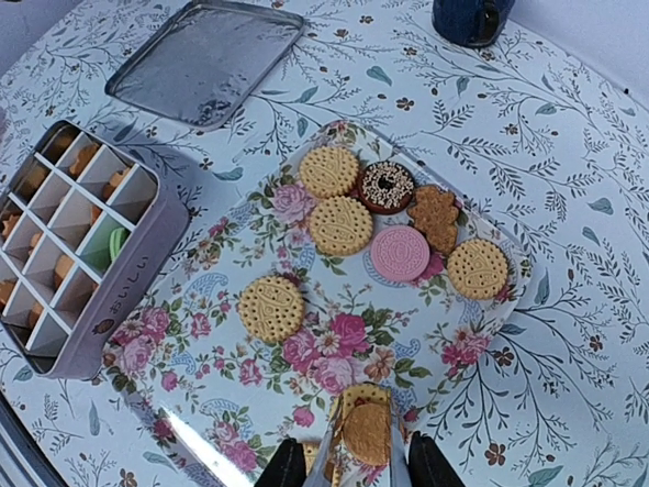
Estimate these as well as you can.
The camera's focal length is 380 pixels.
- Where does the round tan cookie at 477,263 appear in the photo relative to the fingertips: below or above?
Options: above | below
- above
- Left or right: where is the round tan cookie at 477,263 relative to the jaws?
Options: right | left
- right
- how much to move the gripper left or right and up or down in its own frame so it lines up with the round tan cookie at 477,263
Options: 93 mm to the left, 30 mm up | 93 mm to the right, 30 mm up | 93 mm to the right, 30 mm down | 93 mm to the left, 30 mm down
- 93 mm to the right, 30 mm down
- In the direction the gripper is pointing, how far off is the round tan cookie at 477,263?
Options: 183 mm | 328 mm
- 183 mm
